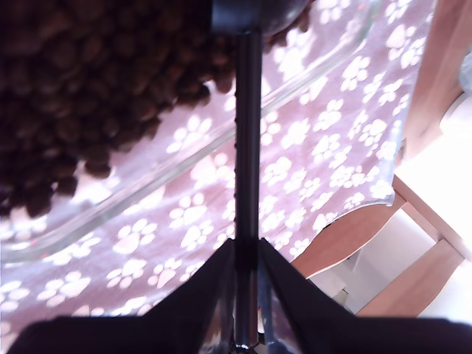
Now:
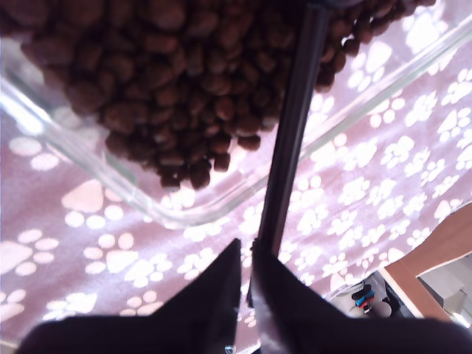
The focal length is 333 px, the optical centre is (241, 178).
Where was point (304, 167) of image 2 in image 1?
[184, 185]
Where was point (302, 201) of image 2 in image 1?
[184, 218]
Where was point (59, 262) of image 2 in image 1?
out of view
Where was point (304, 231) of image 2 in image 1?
[189, 247]
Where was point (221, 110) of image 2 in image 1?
[63, 131]
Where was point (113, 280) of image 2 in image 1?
out of view
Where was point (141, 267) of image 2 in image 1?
out of view
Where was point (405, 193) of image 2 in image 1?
[287, 208]
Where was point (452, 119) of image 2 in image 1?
[324, 143]
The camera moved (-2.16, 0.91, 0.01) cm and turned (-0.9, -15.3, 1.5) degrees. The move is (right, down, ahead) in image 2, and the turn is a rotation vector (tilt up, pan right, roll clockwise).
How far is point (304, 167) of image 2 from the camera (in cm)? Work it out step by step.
In image 1: (184, 185)
Lens distortion: small
Without the rotation = (184, 185) rotated by (0.9, 15.3, -1.5) degrees = (274, 180)
Disparity in x = 274 - 304 = -30 px
Pixels from centre = 274 - 241 = 33 px
Depth = (focal length * move right - pixels from centre * move ahead) / disparity = (333 * (-2.16) - 33 * 0.01) / (-30) = (-719.28 - 0.33) / (-30) = -719.61 / (-30) = 24.0 cm
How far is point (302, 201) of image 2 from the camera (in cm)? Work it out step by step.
In image 1: (184, 218)
Lens distortion: small
Without the rotation = (184, 218) rotated by (0.9, 15.3, -1.5) degrees = (275, 213)
Disparity in x = 275 - 302 = -27 px
Pixels from centre = 275 - 241 = 34 px
Depth = (focal length * move right - pixels from centre * move ahead) / disparity = (333 * (-2.16) - 34 * 0.01) / (-27) = (-719.28 - 0.34) / (-27) = -719.62 / (-27) = 26.7 cm
